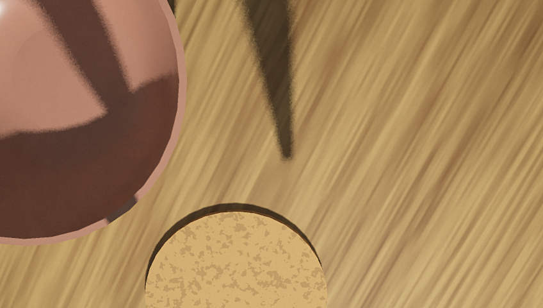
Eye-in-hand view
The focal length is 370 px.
Compare the depth of the point at (128, 200) and the point at (290, 280); which is closer to the camera? Answer: point at (128, 200)
Compare the depth of the point at (207, 272) and the point at (5, 212); which is closer to the camera? Answer: point at (5, 212)
From the camera, how far is the bowl at pixel (84, 112), in centimetres? Just the number. Answer: 18.6
Checking: how far is the coaster at pixel (236, 266) from the point at (372, 104), in centimetres? Just the number. Answer: 11.1
For this image, determine the depth of the point at (372, 104). [centimetres] Just the number. Answer: 19.1
Tell me how far into the scene the coaster at pixel (236, 266) sits, measured from the camera. [centimetres] Just the number. Answer: 19.9
